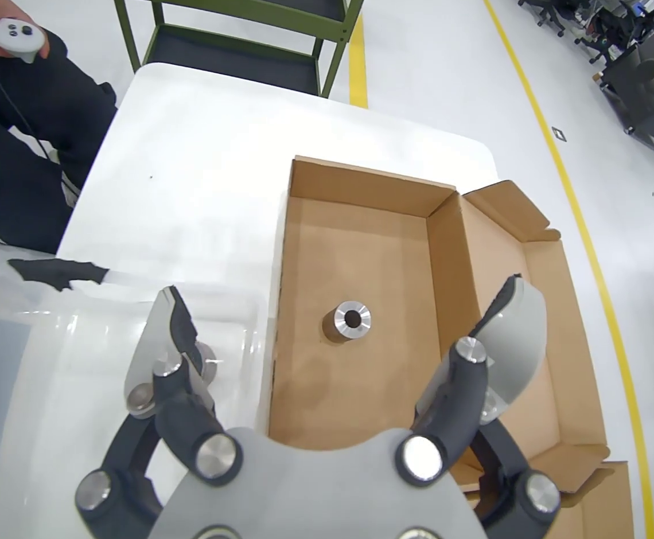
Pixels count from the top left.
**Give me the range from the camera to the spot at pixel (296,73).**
112 cm

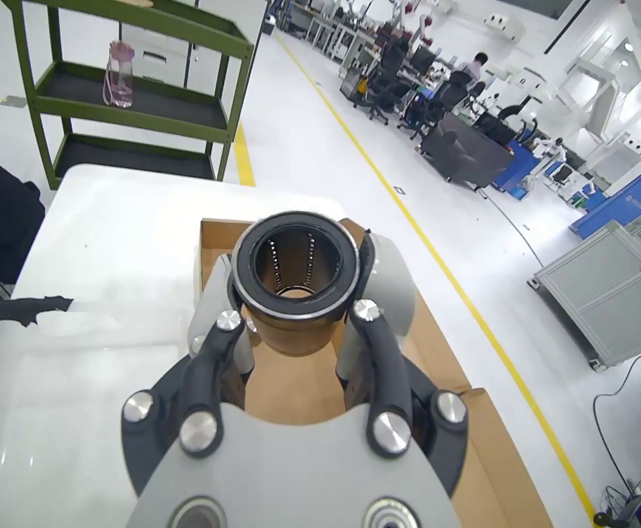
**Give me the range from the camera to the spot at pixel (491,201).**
329 cm

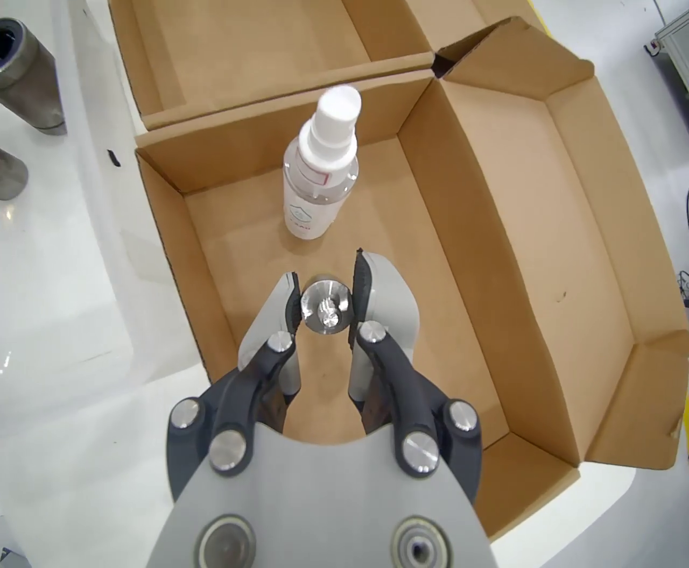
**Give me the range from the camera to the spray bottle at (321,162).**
11 cm

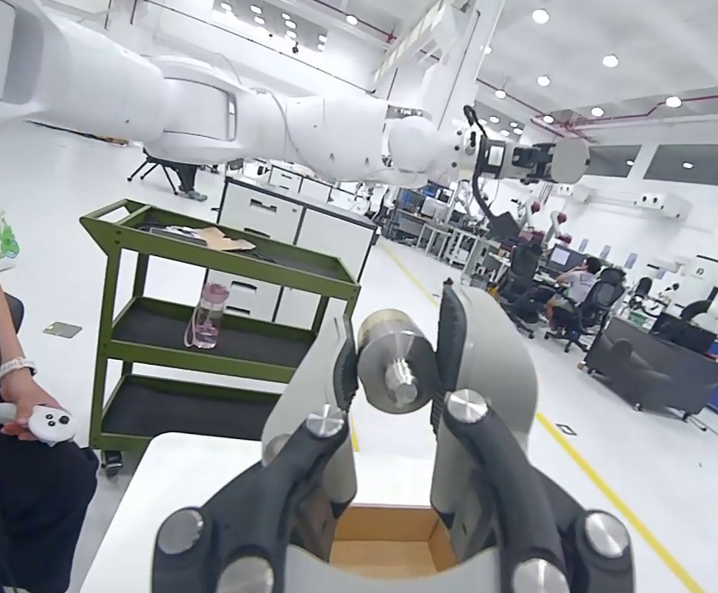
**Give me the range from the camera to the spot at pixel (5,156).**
402 cm

